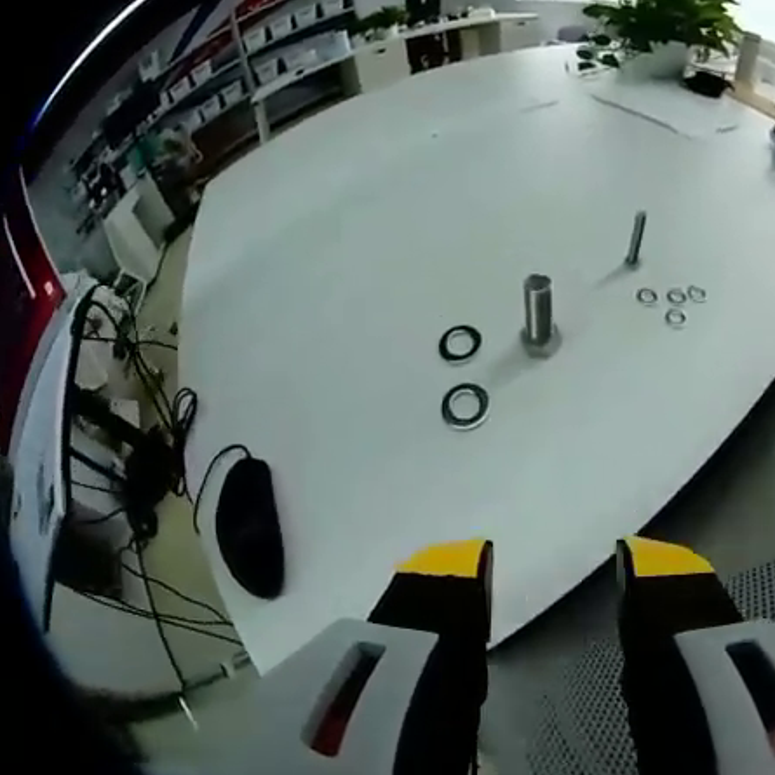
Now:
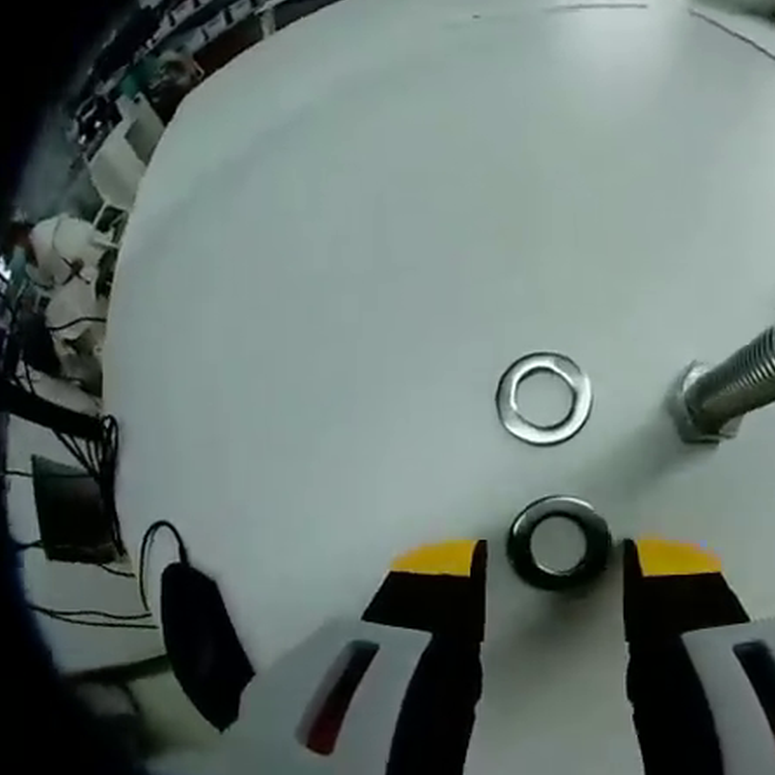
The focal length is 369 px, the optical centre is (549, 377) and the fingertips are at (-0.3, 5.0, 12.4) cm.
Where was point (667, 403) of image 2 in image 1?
[521, 337]
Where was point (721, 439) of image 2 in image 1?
[549, 353]
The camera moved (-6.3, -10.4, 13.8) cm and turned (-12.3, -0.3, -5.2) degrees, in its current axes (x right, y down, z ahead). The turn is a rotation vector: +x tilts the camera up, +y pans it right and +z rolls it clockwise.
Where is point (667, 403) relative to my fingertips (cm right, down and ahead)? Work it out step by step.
Match in image 1: (521, 337)
Lens distortion: small
With the camera's turn undone = (521, 337) rotated by (12.3, 0.3, 5.2) degrees = (529, 251)
Disparity in y = 251 − 403 = -152 px
Pixels from centre = 251 − 377 = -126 px
Depth = (focal length × move down − pixels from centre × move ahead) ÷ disparity = (369 × (-10.4) − (-126) × 13.8) ÷ (-152) = (-3837.6 − (-1738.8)) ÷ (-152) = -2098.8 ÷ (-152) = 13.8 cm
Right of the camera ≈ 4.6 cm
Down from the camera ≈ 1.0 cm
From the fingertips = (right, down, depth) − fingertips = (4.6, 1.0, 13.8) − (-0.3, 5.0, 12.4) = (4.9, -4.0, 1.4) cm
Would the fingertips close on that exact spot? no
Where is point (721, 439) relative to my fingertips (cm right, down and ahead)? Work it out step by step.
Match in image 1: (549, 353)
Lens distortion: large, but it has little effect on this depth
With the camera's turn undone = (549, 353) rotated by (12.3, 0.3, 5.2) degrees = (557, 271)
Disparity in y = 271 − 439 = -168 px
Pixels from centre = 271 − 377 = -106 px
Depth = (focal length × move down − pixels from centre × move ahead) ÷ disparity = (369 × (-10.4) − (-106) × 13.8) ÷ (-168) = (-3837.6 − (-1462.8)) ÷ (-168) = -2374.8 ÷ (-168) = 14.1 cm
Right of the camera ≈ 7.1 cm
Down from the camera ≈ 2.6 cm
From the fingertips = (right, down, depth) − fingertips = (7.1, 2.6, 14.1) − (-0.3, 5.0, 12.4) = (7.4, -2.4, 1.7) cm
Would the fingertips close on that exact spot? no
